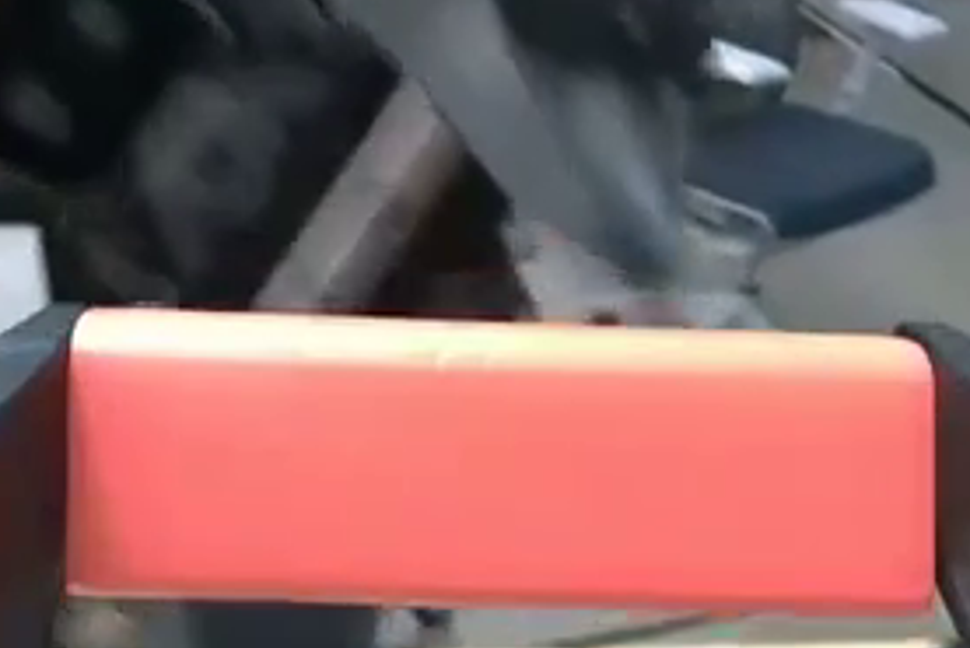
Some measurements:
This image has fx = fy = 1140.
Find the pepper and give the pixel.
No pepper in this image.
